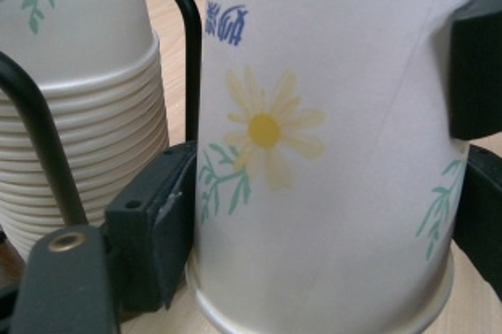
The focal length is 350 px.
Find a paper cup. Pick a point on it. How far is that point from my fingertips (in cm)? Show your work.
Where the fingertips would meet: at (315, 163), depth ~ 11.4 cm
Paper cup: at (331, 160), depth ~ 5.2 cm
Forward = object depth - fingertip depth = 5.2 - 11.4 = -6.2 cm
Right of the fingertips ~ -0.3 cm
Down from the fingertips ~ -0.5 cm
Distance = sqrt(forward**2 + right**2 + down**2) = sqrt((-6.2)**2 + (-0.3)**2 + (-0.5)**2) = 6.2 cm
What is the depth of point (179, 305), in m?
0.167
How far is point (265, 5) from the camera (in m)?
0.048
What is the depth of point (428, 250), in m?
0.062
